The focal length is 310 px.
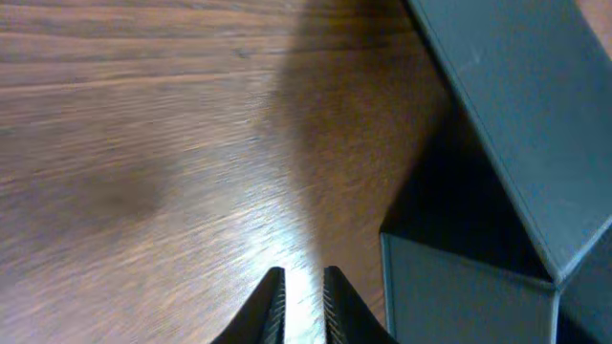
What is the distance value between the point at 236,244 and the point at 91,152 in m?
0.061

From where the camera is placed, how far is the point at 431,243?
14.9 cm

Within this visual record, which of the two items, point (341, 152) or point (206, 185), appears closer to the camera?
point (206, 185)

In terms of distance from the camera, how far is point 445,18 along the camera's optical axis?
0.129m

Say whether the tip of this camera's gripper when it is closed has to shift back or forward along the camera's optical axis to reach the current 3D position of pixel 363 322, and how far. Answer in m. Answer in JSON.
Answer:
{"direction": "back", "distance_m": 0.034}

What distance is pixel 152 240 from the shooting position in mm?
108

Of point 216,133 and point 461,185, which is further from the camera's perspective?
point 461,185

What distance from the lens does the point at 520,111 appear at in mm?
132

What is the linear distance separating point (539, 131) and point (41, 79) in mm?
181

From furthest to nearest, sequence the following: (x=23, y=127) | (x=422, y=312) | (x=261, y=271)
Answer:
(x=422, y=312), (x=261, y=271), (x=23, y=127)

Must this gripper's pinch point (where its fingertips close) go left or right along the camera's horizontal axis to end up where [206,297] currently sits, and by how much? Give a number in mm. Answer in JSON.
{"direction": "left", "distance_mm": 39}

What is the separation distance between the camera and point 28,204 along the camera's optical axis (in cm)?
8.8

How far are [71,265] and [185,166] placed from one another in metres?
0.046

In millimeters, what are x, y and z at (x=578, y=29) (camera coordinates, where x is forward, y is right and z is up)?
(203, 179, 95)

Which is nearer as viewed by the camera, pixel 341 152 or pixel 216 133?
pixel 216 133

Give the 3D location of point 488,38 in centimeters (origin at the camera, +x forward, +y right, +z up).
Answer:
(14.1, 8.3, 6.2)

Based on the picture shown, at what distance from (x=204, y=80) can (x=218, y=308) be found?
89 mm

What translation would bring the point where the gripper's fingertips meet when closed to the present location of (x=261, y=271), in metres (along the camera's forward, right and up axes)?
(0.040, -0.019, -0.009)

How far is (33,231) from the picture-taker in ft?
0.293

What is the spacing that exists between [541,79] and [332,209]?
0.400 feet

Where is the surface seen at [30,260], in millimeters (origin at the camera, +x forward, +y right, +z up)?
(89, -81, -26)

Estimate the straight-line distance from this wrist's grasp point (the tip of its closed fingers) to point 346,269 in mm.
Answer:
75

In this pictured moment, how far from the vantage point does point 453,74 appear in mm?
120

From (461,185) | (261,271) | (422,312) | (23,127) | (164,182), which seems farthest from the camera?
(461,185)

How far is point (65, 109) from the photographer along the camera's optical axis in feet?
0.295

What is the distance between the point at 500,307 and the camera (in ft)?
0.405

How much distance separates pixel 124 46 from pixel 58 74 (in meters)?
0.020
